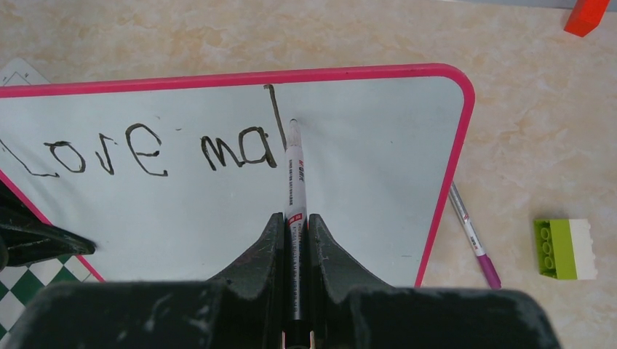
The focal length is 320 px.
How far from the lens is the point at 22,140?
0.224 meters

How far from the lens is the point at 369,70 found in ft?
0.587

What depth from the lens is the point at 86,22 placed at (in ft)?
1.530

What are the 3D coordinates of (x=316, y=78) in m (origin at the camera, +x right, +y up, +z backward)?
(0.005, 0.057, -0.183)

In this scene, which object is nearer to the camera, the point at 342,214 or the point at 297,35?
the point at 342,214

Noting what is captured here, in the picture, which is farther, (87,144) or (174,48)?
(174,48)

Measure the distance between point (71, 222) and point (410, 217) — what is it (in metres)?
0.301

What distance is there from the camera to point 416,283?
319 mm

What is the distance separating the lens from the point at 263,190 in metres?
0.247

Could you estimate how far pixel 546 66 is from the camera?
39.2 cm

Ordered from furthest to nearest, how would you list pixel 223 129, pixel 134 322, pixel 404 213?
pixel 404 213 > pixel 223 129 > pixel 134 322

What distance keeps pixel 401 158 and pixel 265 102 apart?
100 mm

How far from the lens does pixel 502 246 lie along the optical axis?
1.212 ft

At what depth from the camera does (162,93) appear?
0.194 meters

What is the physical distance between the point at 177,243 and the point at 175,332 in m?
0.293

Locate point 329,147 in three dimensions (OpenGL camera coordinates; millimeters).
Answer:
(14, 20, -216)

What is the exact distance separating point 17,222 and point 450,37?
1.682ft

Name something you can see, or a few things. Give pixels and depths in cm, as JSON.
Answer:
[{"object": "marker", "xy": [295, 175], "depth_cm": 14.5}]
